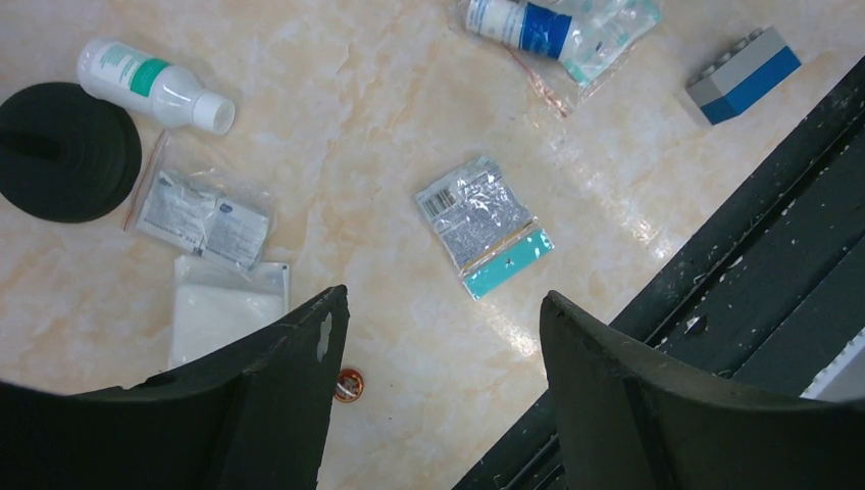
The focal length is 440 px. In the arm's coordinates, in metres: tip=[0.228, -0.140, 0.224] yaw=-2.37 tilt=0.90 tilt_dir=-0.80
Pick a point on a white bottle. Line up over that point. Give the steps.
White bottle: at (131, 79)
Going straight down, the gripper lands at: (440, 276)
Offset right in the image ≈ -0.218 m
Offset up in the image ≈ 0.142 m
Image right, in the arm's axes = (cos(yaw), sin(yaw)) = (cos(-2.37), sin(-2.37)) = (-0.717, -0.697)
Image up, in the arm's axes = (-sin(yaw), cos(yaw)) = (0.697, -0.717)
Move = offset right × image right + offset up × image up = -0.218 × (-0.717, -0.697) + 0.142 × (0.697, -0.717) = (0.255, 0.050) m
Goal = tip + move = (0.228, -0.140) + (0.255, 0.050) = (0.483, -0.090) m
Length of the move = √(0.255² + 0.050²) = 0.260 m
Already lined up (within 0.02 m)? 0.260 ≥ 0.02, so no
